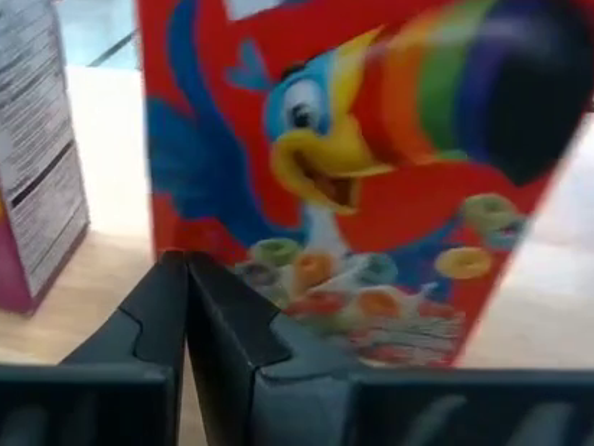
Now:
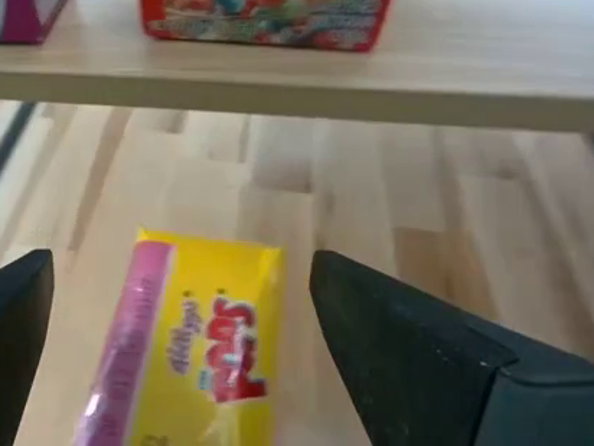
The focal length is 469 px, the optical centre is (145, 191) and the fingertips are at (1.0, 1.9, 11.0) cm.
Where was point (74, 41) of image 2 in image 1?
[71, 316]
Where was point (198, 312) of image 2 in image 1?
out of view
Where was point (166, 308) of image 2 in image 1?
out of view
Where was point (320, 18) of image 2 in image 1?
[384, 333]
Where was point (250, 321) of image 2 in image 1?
out of view
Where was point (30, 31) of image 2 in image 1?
[19, 302]
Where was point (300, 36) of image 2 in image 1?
[358, 346]
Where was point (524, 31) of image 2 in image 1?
out of view
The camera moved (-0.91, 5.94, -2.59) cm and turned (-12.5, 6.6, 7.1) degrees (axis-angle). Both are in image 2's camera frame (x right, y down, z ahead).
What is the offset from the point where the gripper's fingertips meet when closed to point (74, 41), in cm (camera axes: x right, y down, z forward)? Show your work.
Match in image 1: (71, 316)
Lens distortion: small
Corrected for the turn = (71, 316) rotated by (12.5, -6.6, -7.1) degrees = (28, 224)
Shift in y = 224 - 41 = 183 px
Pixels from centre = 224 - 191 = 33 px
Depth = (focal length * move down - pixels from centre * move ahead) / shift = (469 * 5.94 - 33 * (-2.59)) / 183 = (2785.86 - (-85.47)) / 183 = 2871.33 / 183 = 15.7 cm
Right of the camera = (x - centre x) * depth / focal length = (74 - 145) * 15.7 / 469 = -2.4 cm
Down from the camera = (y - centre y) * depth / focal length = (41 - 191) * 15.7 / 469 = -5.0 cm
From the fingertips = (right, down, depth) - fingertips = (-2.4, -5.0, 15.7) - (1.0, 1.9, 11.0) = (-3.4, -6.9, 4.7) cm
Between the fingers? no
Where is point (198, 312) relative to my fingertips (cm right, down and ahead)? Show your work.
Match in image 1: out of view, so can't triangulate
Depth: about 11.6 cm
Right of the camera = (x - centre x) * depth / focal length = (198 - 145) * 11.6 / 469 = 1.3 cm
Down from the camera = (y - centre y) * depth / focal length = (312 - 191) * 11.6 / 469 = 3.0 cm
From the fingertips = (right, down, depth) - fingertips = (1.3, 3.0, 11.6) - (1.0, 1.9, 11.0) = (0.3, 1.1, 0.6) cm
Between the fingers? maybe
